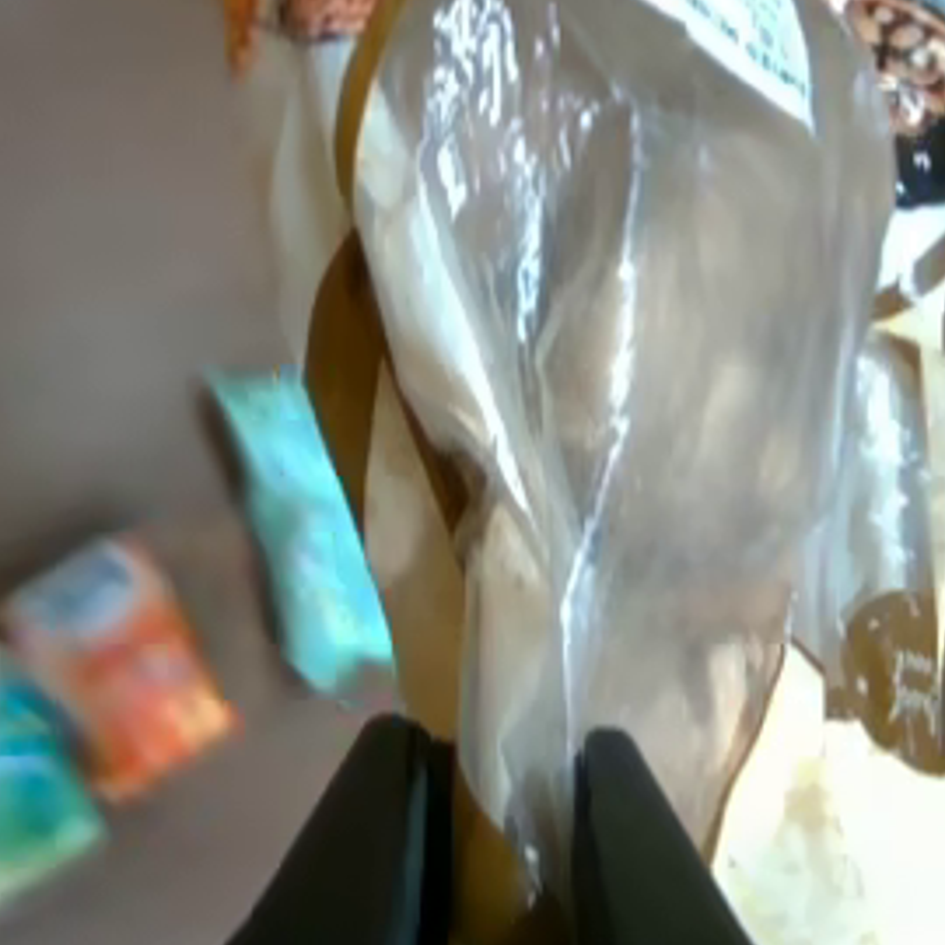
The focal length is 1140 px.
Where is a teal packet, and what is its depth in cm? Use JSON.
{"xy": [337, 642], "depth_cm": 40.2}
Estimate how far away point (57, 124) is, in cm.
41.3
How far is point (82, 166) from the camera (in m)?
0.414
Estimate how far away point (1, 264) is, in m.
0.394
